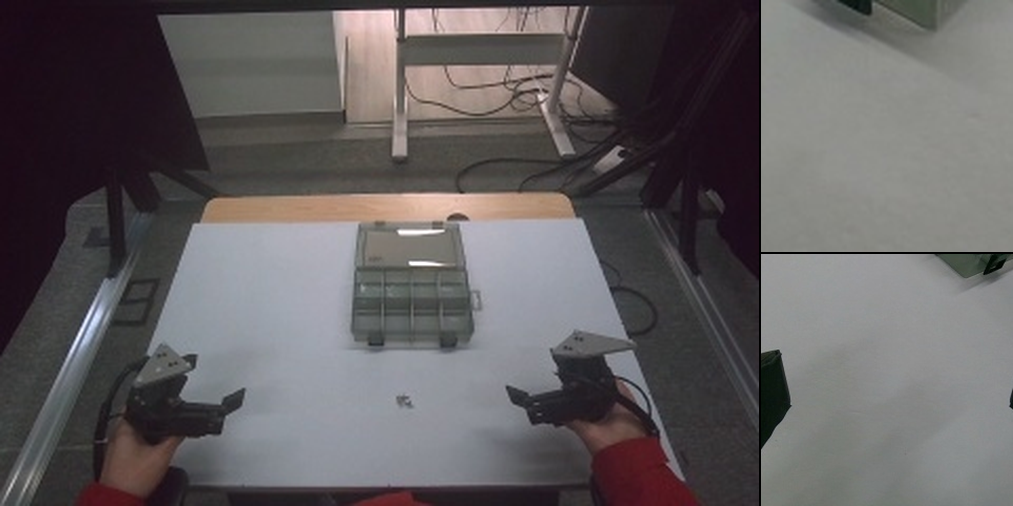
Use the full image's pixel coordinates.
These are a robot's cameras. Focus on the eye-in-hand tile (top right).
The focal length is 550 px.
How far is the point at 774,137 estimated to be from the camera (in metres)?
0.192

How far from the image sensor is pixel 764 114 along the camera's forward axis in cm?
19.8

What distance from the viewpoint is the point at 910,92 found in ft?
0.654

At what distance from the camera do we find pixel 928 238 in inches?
6.61

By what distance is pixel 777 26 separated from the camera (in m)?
0.222

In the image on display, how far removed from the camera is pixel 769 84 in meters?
0.206

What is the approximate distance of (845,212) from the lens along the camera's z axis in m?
0.174

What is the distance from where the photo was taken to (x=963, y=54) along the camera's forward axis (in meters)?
0.208
